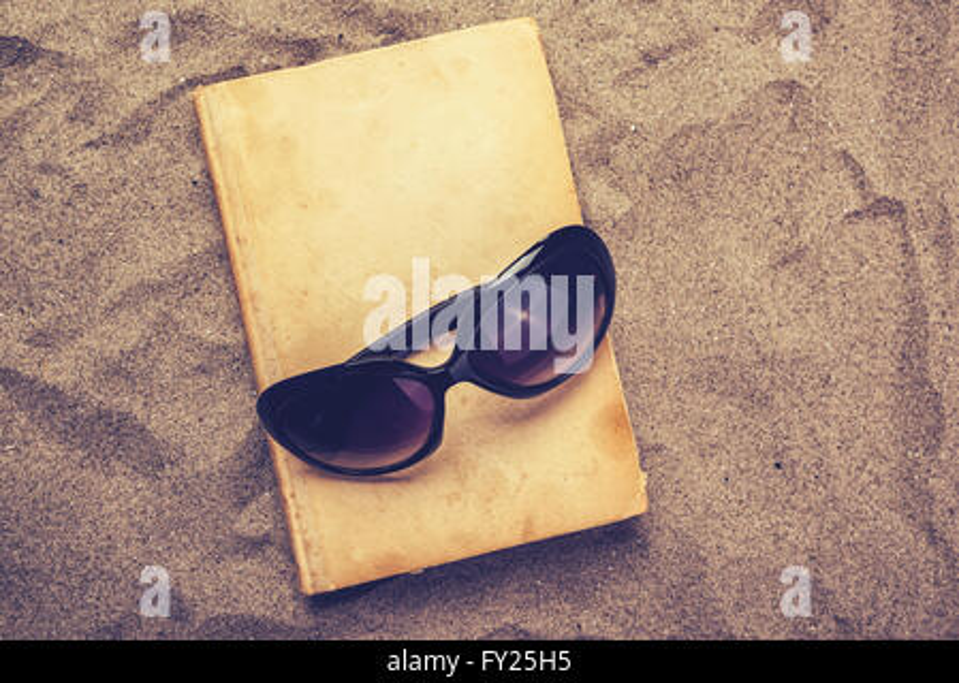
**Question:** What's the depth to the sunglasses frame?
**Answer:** 37 cm.

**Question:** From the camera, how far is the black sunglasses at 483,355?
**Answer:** 37 cm.

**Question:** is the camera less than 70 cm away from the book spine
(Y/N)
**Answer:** Y.

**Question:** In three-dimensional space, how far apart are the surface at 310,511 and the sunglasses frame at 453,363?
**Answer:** 8 cm.

